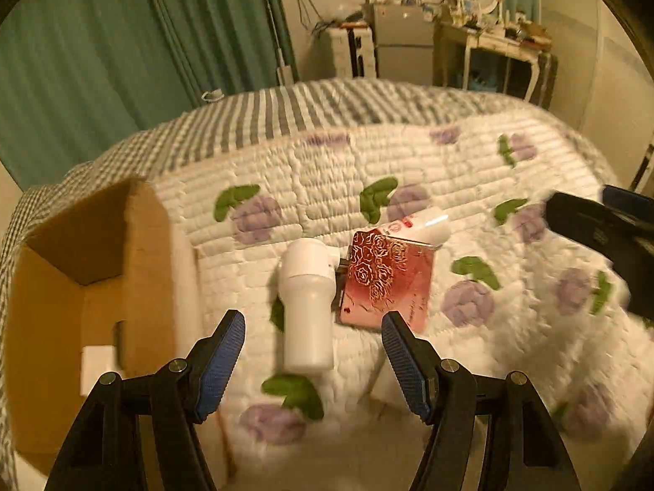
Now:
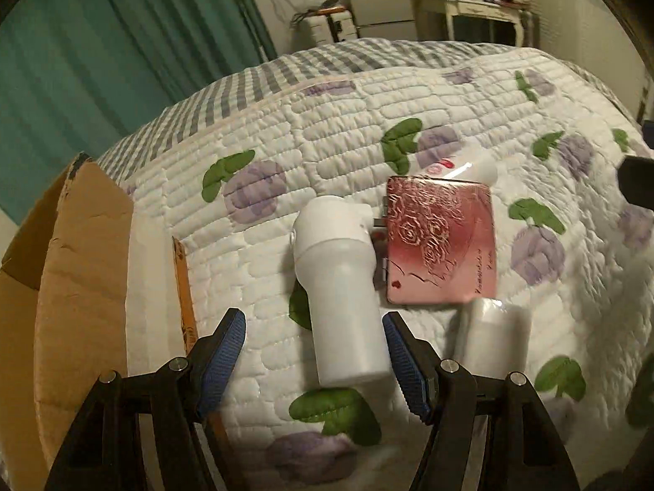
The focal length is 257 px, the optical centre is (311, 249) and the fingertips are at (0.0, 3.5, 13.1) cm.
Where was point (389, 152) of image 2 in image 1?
[365, 204]
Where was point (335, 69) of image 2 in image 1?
[339, 112]
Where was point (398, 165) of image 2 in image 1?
[370, 215]
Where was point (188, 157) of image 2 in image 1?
[204, 177]
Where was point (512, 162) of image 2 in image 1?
[472, 221]
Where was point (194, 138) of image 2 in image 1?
[211, 161]
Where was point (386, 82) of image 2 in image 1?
[377, 139]
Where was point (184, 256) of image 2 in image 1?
[198, 261]
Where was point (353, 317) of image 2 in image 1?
[314, 329]
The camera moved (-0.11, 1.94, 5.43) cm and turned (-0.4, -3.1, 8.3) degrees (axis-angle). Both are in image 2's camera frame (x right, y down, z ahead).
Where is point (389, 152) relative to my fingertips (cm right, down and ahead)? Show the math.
Same point in image 1: (365, 204)
Lens distortion: too large to triangulate
Depth by eye ≈ 16.6 cm
Right of the camera ≈ 5.5 cm
Down from the camera ≈ -6.8 cm
From the fingertips = (right, down, depth) - fingertips = (5.5, -6.8, 16.6) - (0.0, 3.5, 13.1) = (5.5, -10.3, 3.5) cm
Between the fingers? no
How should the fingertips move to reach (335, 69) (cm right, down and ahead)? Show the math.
Same point in image 1: (339, 112)
Lens distortion: too large to triangulate
Depth by eye ≈ 22.3 cm
Right of the camera ≈ 2.6 cm
Down from the camera ≈ -19.1 cm
From the fingertips = (right, down, depth) - fingertips = (2.6, -19.1, 22.3) - (0.0, 3.5, 13.1) = (2.6, -22.6, 9.2) cm
Between the fingers? no
